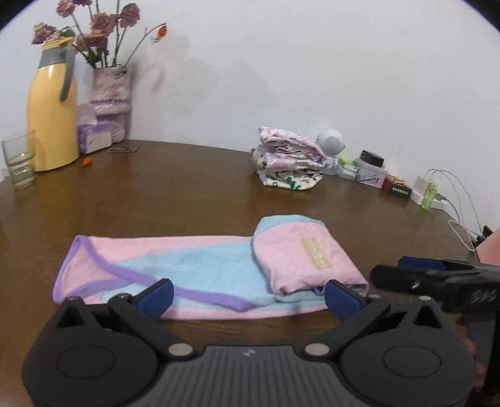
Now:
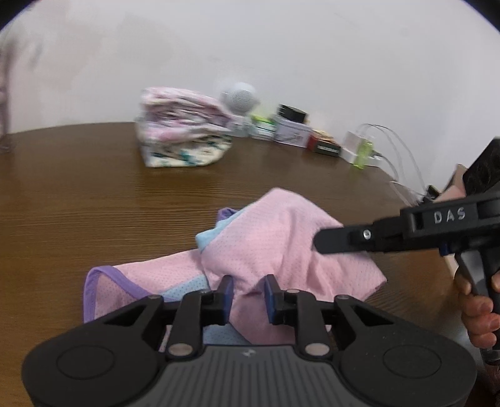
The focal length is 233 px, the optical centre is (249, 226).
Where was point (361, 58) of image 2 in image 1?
[428, 108]
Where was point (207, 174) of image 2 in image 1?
[304, 197]
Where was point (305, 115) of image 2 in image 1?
[382, 160]
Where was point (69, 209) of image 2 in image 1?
[207, 199]
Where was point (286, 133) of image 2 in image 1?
[365, 174]
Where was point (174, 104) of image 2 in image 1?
[285, 142]
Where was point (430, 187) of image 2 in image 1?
[485, 227]
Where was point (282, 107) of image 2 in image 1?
[363, 152]
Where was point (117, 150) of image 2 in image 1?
[236, 170]
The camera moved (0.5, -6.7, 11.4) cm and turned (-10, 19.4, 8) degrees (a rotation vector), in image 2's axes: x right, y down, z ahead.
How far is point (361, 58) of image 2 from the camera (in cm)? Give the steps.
Match in image 1: (428, 108)
Lens distortion: too large to triangulate
Depth by eye ≈ 52.1 cm
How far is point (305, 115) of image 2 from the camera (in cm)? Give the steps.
Match in image 1: (382, 160)
Lens distortion: too large to triangulate
Depth by eye ≈ 55.5 cm
